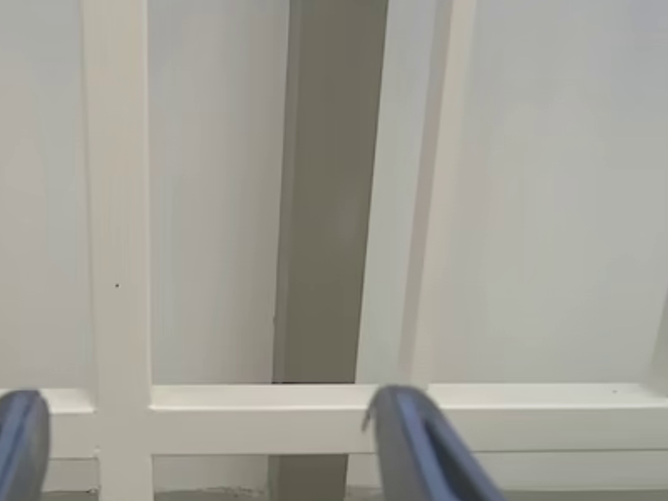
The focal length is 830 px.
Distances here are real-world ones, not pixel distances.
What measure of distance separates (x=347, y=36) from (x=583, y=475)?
1.620ft

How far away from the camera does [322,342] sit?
78.1 centimetres

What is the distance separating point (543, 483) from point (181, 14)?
57.2 cm

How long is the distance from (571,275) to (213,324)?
0.36 m

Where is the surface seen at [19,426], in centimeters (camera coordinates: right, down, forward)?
(-3.9, 2.2, 9.5)

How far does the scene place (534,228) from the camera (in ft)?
2.80

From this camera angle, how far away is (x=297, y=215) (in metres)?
0.74

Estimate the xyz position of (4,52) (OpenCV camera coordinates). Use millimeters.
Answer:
(-286, -173, 697)

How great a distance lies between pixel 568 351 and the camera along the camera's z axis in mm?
904

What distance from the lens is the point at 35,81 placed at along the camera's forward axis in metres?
0.71

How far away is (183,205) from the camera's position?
0.79 metres

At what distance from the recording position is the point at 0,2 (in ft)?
2.25

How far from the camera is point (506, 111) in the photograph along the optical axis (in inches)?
32.03

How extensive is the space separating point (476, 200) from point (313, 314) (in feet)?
0.62

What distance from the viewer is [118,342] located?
1.760 ft

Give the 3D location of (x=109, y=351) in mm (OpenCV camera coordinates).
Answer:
(-151, 67, 536)

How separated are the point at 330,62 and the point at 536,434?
1.113ft

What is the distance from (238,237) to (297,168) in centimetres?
11.5
